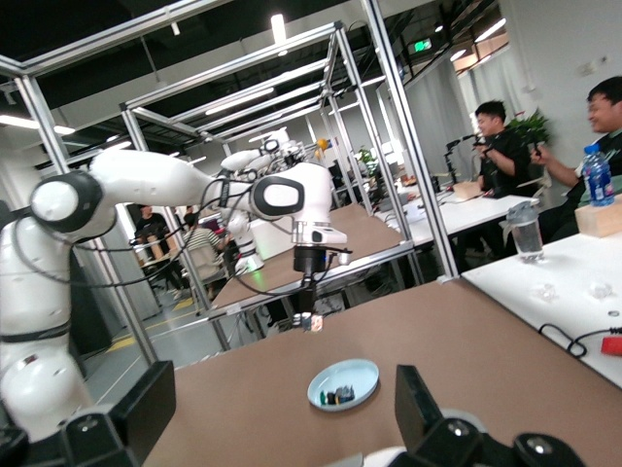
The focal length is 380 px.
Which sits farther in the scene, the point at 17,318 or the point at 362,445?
the point at 362,445

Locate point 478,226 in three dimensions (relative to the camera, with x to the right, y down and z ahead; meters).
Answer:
(0.885, -0.048, 2.006)

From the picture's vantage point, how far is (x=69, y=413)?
25.61 inches

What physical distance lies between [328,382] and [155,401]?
90.5cm

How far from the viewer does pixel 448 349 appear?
3.113 feet

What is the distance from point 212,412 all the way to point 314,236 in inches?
25.36

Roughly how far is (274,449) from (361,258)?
134.3 centimetres

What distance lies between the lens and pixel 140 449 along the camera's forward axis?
0.390 feet

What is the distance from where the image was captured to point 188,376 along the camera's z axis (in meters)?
1.323

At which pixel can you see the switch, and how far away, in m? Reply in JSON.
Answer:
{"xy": [309, 321], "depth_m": 0.730}

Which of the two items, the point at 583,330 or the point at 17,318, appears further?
the point at 583,330

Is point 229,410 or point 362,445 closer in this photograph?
point 362,445

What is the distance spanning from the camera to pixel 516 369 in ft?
2.608

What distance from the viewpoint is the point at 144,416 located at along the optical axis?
0.398ft

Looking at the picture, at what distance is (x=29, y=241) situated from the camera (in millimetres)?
620

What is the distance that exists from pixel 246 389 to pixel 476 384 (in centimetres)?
63.4

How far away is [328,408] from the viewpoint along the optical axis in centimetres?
86.1

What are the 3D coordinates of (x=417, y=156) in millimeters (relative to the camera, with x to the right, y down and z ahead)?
(358, -272, 1293)
